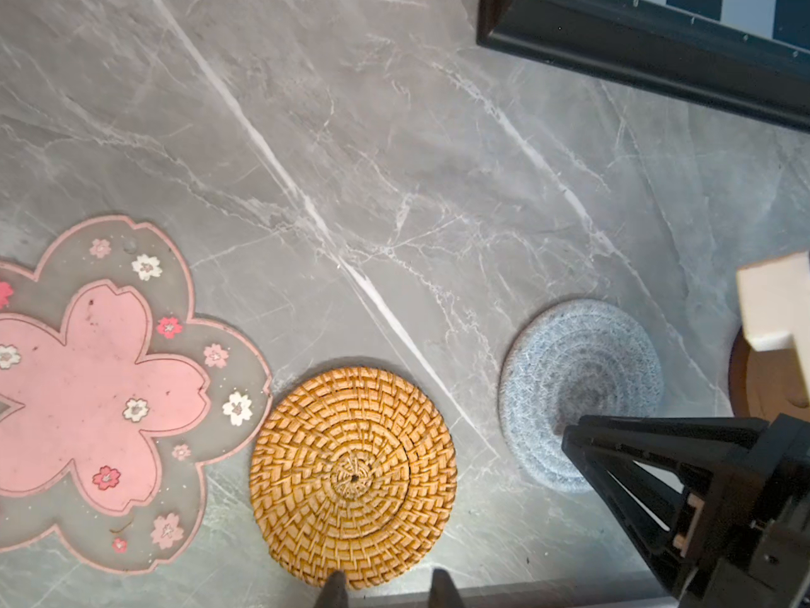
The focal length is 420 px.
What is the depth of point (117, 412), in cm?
19.8
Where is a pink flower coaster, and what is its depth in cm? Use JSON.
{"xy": [70, 378], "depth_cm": 19.3}
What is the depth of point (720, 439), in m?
0.189
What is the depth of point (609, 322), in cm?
25.1
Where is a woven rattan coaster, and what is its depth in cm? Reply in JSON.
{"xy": [351, 480], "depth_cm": 22.2}
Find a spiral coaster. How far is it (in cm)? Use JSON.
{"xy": [582, 364], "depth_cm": 24.8}
